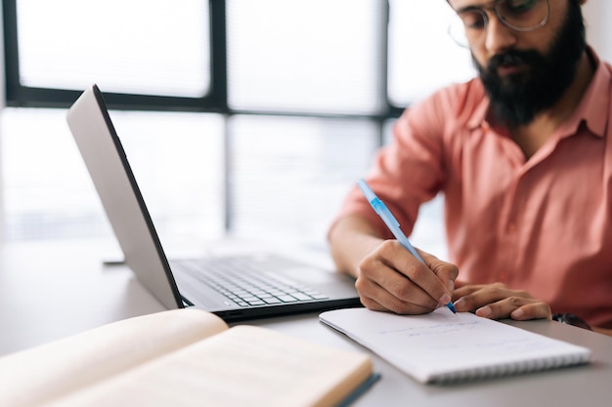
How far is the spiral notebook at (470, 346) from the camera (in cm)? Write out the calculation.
Edge pixels: (320, 315), (589, 359)
Physical size ~ 26.2 cm
Size in the image = sqrt((589 - 320)**2 + (359 - 315)**2) = 273 px
Focal length ~ 530 px
Distance = focal length * physical size / size in the image = 530 * 26.2 / 273 = 50.9 cm
